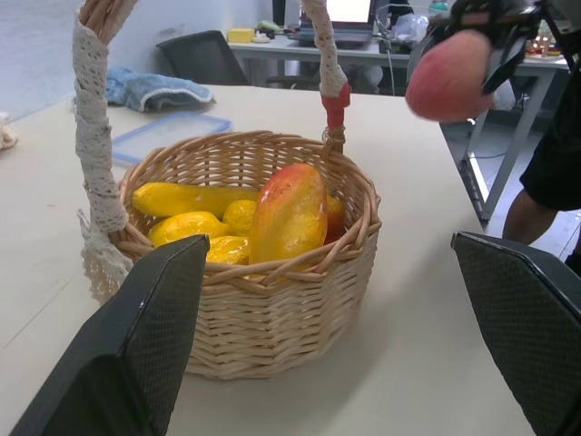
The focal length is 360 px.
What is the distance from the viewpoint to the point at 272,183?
0.262 metres

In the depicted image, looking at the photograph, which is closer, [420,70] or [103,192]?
[103,192]

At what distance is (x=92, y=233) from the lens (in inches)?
7.34

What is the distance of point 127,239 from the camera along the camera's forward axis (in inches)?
7.49

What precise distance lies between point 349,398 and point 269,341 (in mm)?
80

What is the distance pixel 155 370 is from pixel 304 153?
0.902 ft

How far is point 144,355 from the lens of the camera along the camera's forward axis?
2.43 inches

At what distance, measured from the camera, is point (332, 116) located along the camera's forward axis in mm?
279

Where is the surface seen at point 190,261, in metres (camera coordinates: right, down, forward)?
(-0.025, 0.010, 0.089)

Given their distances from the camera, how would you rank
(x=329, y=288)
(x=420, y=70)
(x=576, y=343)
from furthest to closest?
1. (x=420, y=70)
2. (x=329, y=288)
3. (x=576, y=343)

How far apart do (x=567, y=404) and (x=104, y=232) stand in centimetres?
19.1

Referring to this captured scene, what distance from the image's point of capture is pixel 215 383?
9.77 inches

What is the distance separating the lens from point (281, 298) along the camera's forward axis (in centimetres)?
18.9

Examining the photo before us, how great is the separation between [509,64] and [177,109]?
2.159 ft

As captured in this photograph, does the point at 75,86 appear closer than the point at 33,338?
Yes

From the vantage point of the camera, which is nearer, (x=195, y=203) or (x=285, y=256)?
(x=285, y=256)

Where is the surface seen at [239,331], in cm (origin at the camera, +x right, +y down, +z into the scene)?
(-2.8, 6.3, 20.0)

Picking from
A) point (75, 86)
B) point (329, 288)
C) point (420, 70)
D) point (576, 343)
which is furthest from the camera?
point (420, 70)

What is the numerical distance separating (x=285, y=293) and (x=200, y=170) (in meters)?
0.189

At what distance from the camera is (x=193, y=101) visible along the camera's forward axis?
782 mm

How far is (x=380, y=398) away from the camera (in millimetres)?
242

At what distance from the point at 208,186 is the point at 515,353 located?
0.966ft

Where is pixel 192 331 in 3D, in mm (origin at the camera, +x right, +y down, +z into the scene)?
(-24, 27, 87)
